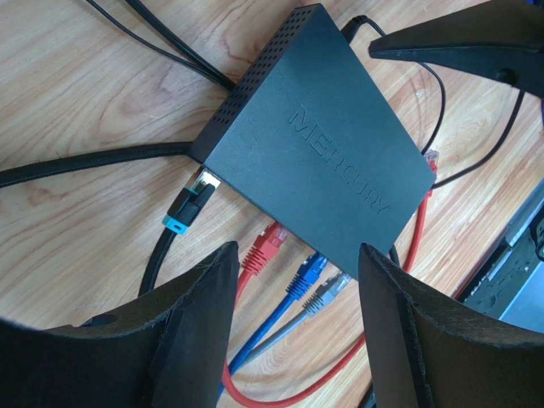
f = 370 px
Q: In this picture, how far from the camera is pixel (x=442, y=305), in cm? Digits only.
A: 8
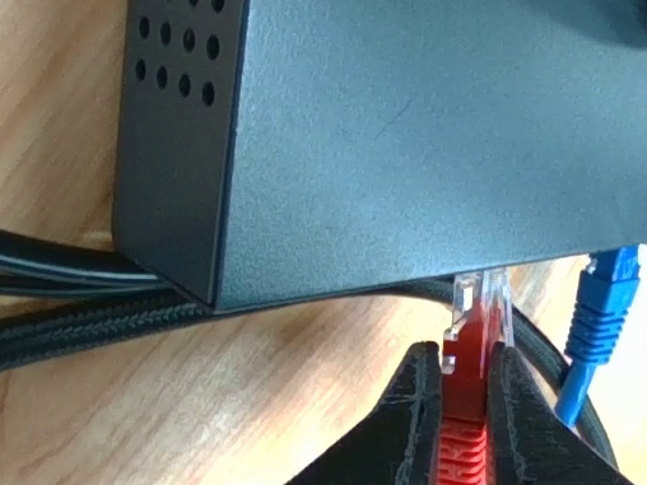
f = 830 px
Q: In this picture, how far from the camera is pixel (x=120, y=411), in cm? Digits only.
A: 13
